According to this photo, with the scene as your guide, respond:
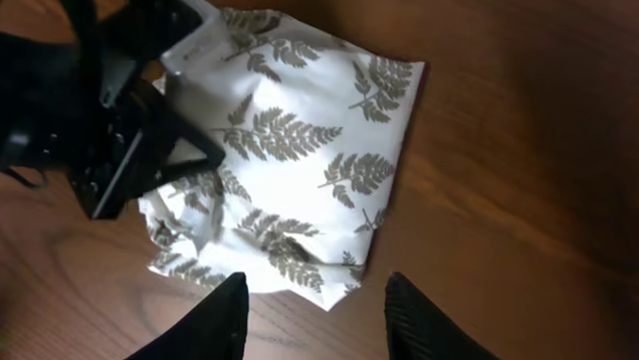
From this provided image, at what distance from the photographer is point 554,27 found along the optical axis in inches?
12.26

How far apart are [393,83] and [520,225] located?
178mm

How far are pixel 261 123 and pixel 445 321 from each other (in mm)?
247

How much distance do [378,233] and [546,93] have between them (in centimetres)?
20.8

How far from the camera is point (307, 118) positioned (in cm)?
28.8

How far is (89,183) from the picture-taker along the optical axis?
181 millimetres

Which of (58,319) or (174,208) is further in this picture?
(58,319)

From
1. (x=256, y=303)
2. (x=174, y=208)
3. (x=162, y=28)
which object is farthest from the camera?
(x=256, y=303)

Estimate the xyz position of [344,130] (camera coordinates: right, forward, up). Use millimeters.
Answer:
(22, 294, 45)

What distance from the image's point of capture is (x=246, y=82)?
0.920 feet

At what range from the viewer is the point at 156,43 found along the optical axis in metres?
0.175

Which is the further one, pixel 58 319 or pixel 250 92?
pixel 58 319

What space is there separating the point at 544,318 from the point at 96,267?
1.442ft

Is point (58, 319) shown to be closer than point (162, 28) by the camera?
No

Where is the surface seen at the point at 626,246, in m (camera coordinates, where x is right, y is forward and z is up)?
(0.275, 0.293, -0.060)

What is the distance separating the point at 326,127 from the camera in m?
0.290

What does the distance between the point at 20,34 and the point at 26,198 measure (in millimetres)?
186

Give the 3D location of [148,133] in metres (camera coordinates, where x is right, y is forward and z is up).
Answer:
(-0.095, 0.179, 0.026)

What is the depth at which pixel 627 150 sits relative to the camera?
29.9 cm

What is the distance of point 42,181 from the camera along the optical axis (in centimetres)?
34.9

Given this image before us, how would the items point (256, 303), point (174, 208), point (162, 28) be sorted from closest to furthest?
1. point (162, 28)
2. point (174, 208)
3. point (256, 303)

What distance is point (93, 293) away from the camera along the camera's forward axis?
33.5 cm

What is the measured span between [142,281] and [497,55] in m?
0.420
